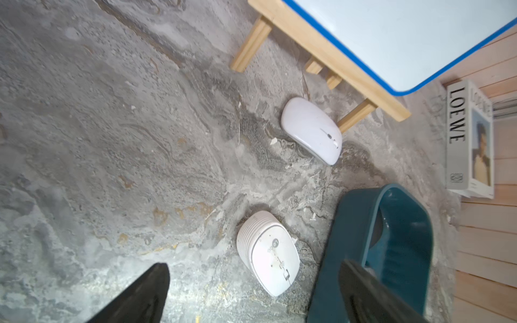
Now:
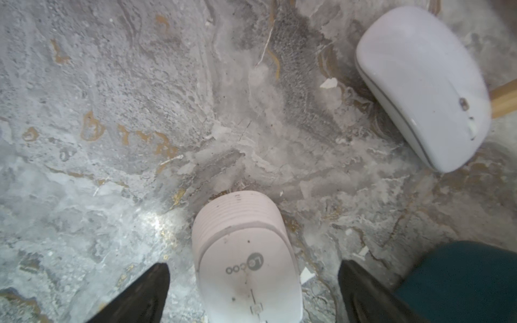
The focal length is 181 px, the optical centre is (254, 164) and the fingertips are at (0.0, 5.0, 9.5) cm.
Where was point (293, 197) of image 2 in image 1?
[275, 205]
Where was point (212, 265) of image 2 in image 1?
[259, 253]
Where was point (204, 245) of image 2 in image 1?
[251, 248]
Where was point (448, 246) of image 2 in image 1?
[344, 196]
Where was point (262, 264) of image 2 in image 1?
[278, 242]
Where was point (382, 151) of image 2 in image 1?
[306, 164]
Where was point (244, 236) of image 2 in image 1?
[267, 234]
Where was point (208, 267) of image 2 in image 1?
[257, 255]
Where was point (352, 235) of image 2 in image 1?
[306, 210]
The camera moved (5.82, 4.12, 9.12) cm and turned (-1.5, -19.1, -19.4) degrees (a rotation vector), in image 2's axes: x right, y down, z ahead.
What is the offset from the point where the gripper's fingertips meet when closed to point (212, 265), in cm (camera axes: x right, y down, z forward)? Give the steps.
Match in image 1: (259, 253)
Lens distortion: small
Corrected for the turn = (259, 253) rotated by (1.5, 19.1, 19.4) degrees = (290, 257)
Shift in x = 290 - 212 = 78 px
Pixels from centre = 290 - 254 = 36 px
Depth = (focal length × move right - pixels from centre × move ahead) / shift = (181 × 5.82 - 36 × 9.12) / 78 = (1053.42 - 328.32) / 78 = 725.1 / 78 = 9.3 cm
Right of the camera ≈ -2.1 cm
Down from the camera ≈ 4.8 cm
From the fingertips = (right, down, depth) - fingertips = (-2.1, 4.8, 9.3) - (0.0, 5.0, 9.5) = (-2.1, -0.2, -0.2) cm
If I closed now, would that point be between the fingertips? maybe
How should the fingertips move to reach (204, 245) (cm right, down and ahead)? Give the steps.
Match in image 1: (251, 248)
Lens distortion: small
Corrected for the turn = (251, 248) rotated by (1.5, 19.1, 19.4) degrees = (284, 249)
Shift in x = 284 - 204 = 80 px
Pixels from centre = 284 - 254 = 30 px
Depth = (focal length × move right - pixels from centre × move ahead) / shift = (181 × 5.82 - 30 × 9.12) / 80 = (1053.42 - 273.6) / 80 = 779.82 / 80 = 9.7 cm
Right of the camera ≈ -2.7 cm
Down from the camera ≈ 4.1 cm
From the fingertips = (right, down, depth) - fingertips = (-2.7, 4.1, 9.7) - (0.0, 5.0, 9.5) = (-2.7, -0.9, 0.2) cm
If I closed now, would that point be between the fingertips? maybe
